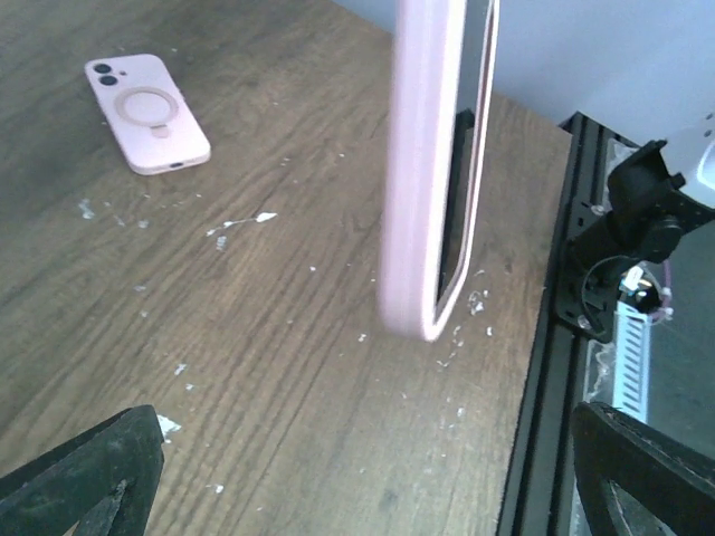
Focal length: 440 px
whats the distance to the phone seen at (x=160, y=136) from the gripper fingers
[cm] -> 41.0 centimeters
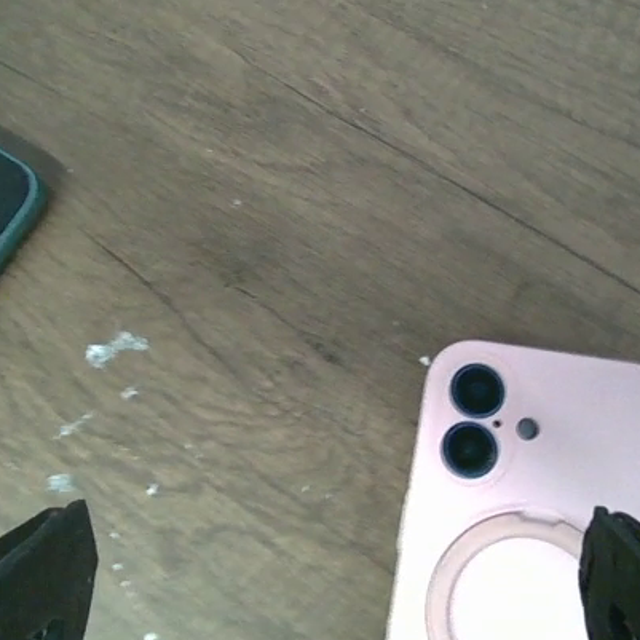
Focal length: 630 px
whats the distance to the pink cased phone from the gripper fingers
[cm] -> 10.5 centimeters
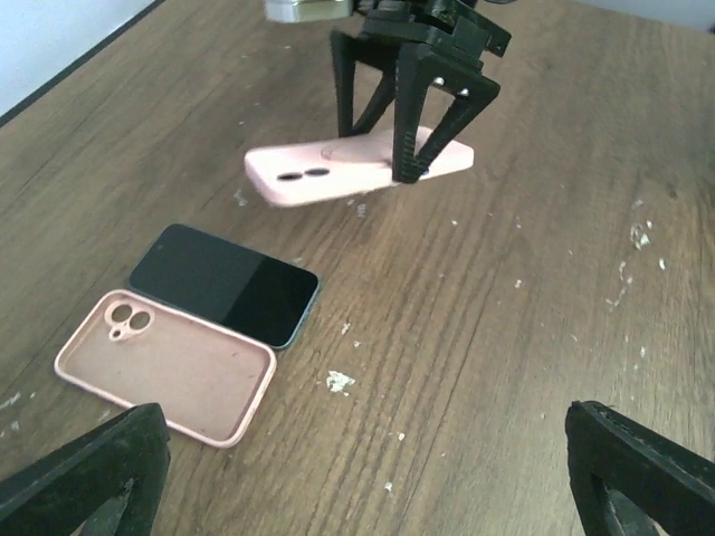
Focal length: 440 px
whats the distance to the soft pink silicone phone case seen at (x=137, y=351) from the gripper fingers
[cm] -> 28.9 centimeters
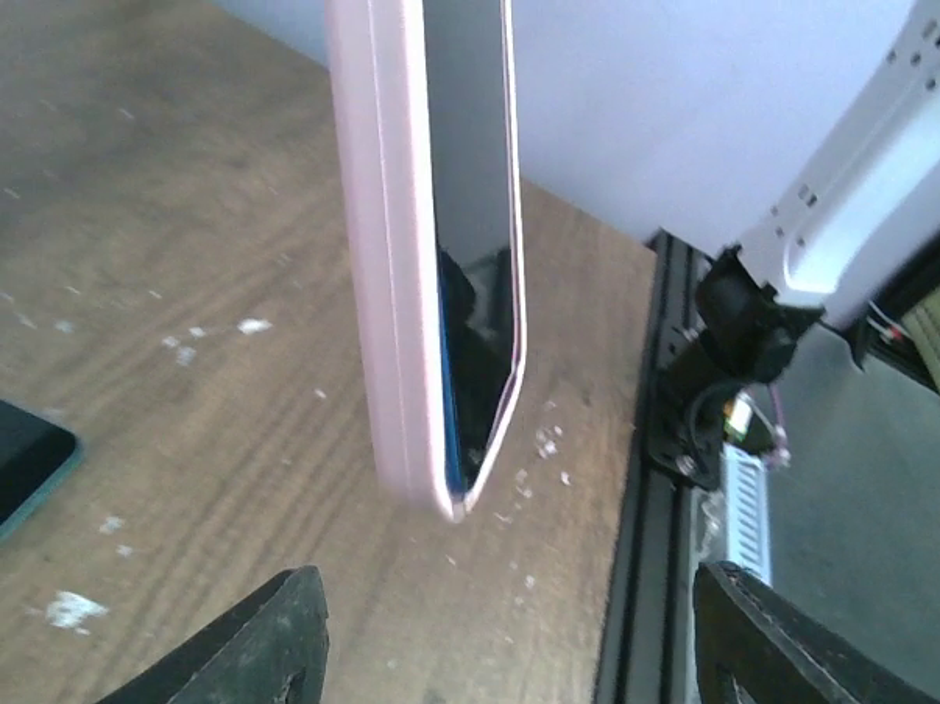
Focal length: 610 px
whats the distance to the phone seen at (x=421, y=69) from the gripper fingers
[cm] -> 7.6 centimeters
